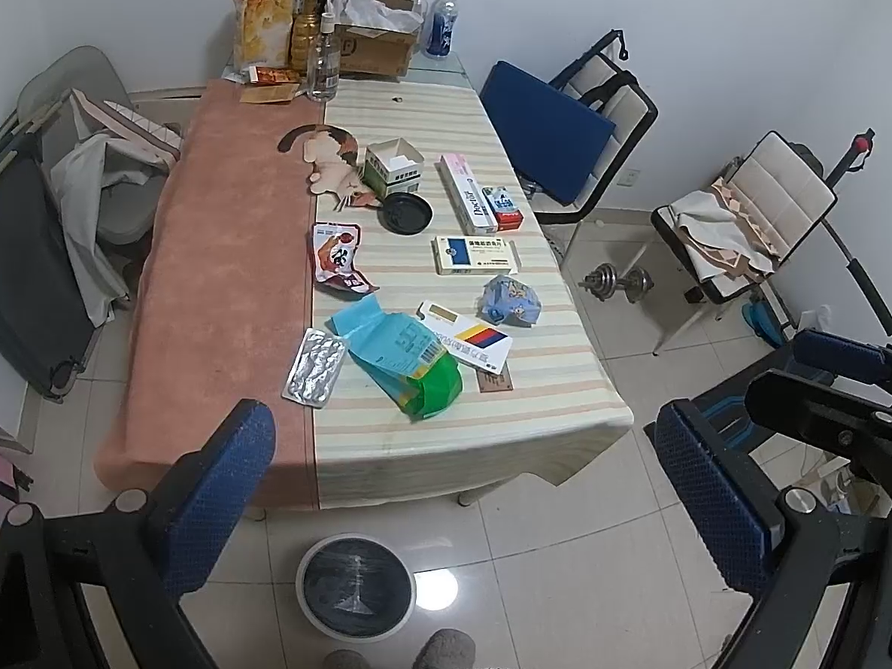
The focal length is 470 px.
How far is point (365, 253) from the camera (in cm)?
73.7
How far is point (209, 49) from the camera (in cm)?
115.1
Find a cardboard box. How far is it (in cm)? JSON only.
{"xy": [390, 165], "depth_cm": 81.2}
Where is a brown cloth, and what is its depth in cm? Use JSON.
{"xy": [223, 294], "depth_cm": 61.1}
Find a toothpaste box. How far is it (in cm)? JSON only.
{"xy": [465, 193], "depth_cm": 88.3}
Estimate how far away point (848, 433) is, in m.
0.103
